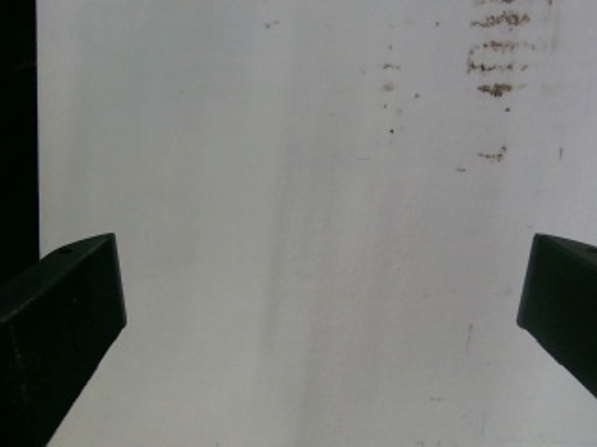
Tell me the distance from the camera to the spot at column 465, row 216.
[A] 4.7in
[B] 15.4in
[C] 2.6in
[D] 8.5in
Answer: D
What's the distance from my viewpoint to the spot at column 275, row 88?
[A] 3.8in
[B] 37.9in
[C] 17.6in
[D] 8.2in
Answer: D
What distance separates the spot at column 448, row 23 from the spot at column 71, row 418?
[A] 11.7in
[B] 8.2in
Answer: A
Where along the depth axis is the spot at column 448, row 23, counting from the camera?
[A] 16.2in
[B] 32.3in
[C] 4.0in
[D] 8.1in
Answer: D
